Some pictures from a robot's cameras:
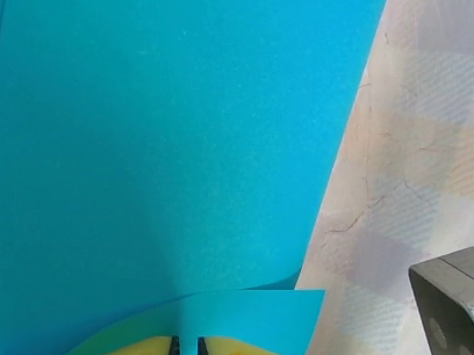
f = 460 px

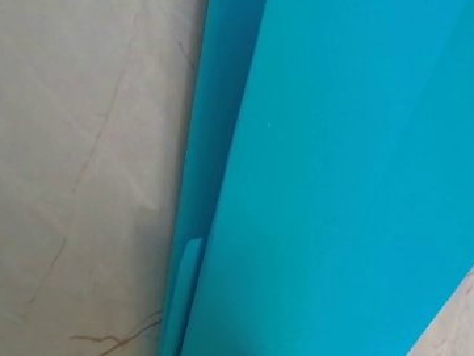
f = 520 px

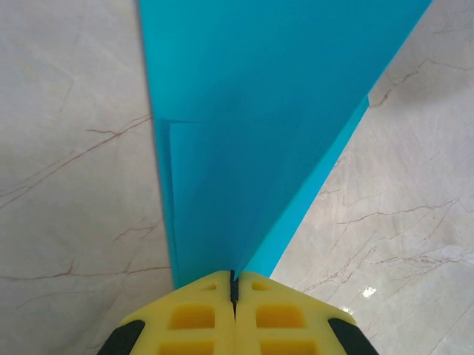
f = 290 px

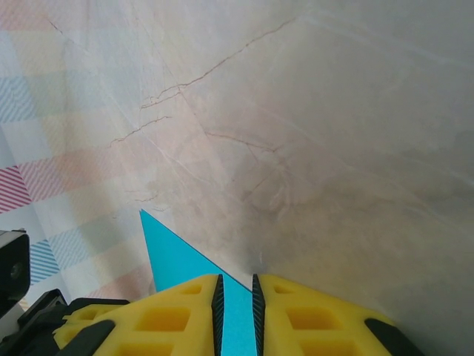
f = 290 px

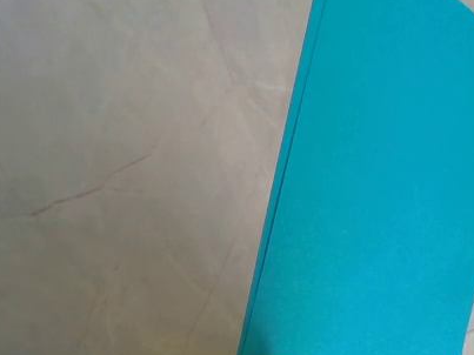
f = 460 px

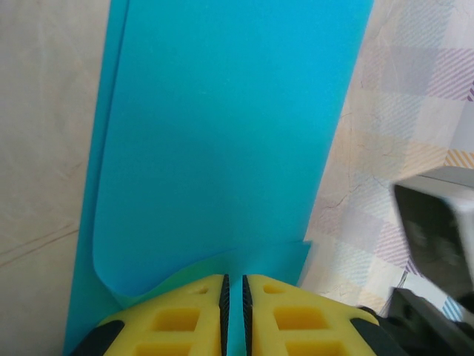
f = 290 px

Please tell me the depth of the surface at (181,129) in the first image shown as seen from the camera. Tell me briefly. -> I'd say 7.7 centimetres.
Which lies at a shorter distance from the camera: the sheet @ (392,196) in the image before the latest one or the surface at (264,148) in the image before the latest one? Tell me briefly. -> The surface at (264,148) in the image before the latest one is nearer.
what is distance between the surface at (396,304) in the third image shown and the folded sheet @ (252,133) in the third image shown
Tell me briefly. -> That's roughly 11.8 centimetres.
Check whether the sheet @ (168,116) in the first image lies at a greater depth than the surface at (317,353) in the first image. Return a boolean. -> false
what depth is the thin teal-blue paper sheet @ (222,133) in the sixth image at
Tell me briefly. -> About 7.4 centimetres.
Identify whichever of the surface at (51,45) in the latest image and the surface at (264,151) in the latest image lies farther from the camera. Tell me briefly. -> The surface at (264,151) in the latest image is further away.
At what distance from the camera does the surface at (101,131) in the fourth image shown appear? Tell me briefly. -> Roughly 15.6 centimetres from the viewpoint.
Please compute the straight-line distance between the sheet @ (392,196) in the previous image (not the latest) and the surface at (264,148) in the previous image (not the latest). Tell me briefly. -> approx 4.1 centimetres
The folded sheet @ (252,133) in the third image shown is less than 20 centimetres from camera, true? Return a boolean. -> true
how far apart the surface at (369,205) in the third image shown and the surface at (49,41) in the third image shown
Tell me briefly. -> approx 13.6 centimetres
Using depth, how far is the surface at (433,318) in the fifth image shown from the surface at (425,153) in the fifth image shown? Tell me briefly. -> 5.4 centimetres
